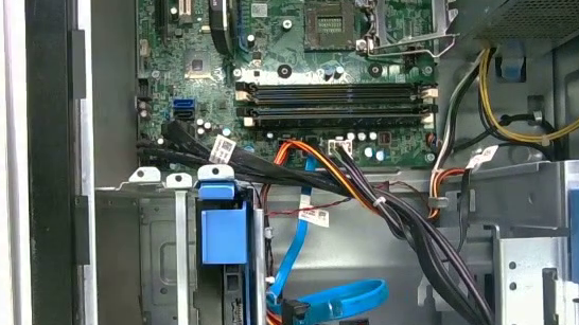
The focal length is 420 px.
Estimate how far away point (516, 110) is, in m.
0.36
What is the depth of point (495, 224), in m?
0.26
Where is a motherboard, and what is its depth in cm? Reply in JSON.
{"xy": [268, 47], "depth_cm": 34.4}
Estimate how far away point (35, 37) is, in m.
0.18
